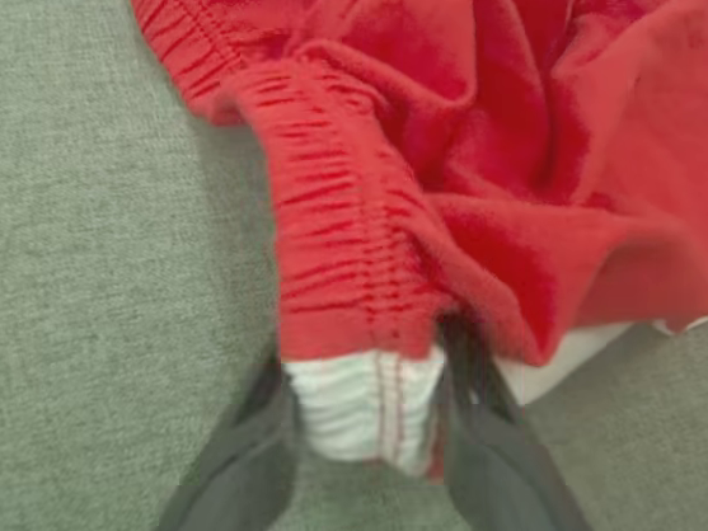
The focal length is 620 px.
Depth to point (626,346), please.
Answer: The distance from the camera to point (626,346) is 15.3 centimeters.
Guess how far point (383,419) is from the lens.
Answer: In this image, the depth of point (383,419) is roughly 9.5 centimeters.
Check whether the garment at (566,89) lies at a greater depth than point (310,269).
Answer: yes
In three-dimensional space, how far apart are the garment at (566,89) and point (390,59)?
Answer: The Euclidean distance from the garment at (566,89) to point (390,59) measures 4.8 centimeters.
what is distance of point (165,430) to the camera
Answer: In this image, the depth of point (165,430) is roughly 12.1 centimeters.
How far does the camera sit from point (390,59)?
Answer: Looking through the camera, point (390,59) is about 14.7 centimeters away.
